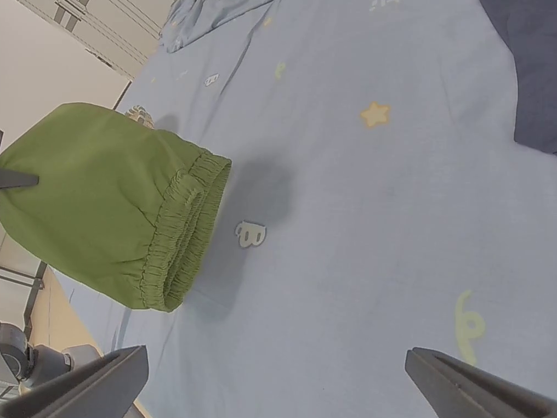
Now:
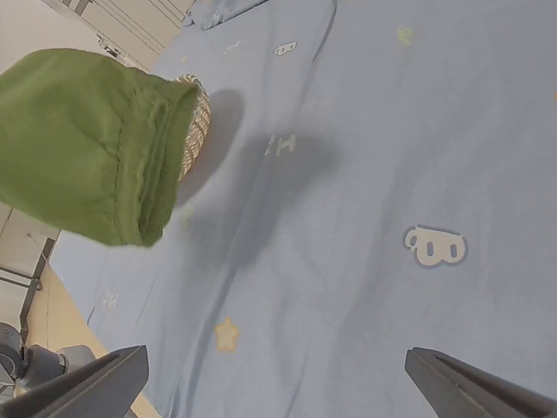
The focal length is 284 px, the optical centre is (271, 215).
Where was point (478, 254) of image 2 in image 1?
[270, 239]
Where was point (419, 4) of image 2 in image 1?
[301, 37]
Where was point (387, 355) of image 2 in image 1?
[214, 305]
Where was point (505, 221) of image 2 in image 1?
[291, 216]
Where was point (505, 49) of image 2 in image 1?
[340, 75]
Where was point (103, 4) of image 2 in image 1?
[91, 22]
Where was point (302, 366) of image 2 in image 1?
[175, 313]
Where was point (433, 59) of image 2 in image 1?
[289, 90]
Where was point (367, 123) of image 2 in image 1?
[236, 146]
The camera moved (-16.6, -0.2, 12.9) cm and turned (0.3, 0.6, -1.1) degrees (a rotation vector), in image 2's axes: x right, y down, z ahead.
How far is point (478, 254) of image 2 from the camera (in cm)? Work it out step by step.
Same point in image 1: (270, 239)
Lens distortion: too large to triangulate
Depth by eye ≈ 19.0 cm
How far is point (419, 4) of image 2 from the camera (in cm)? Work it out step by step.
Same point in image 1: (301, 37)
Lens distortion: too large to triangulate
Depth by eye ≈ 33.4 cm
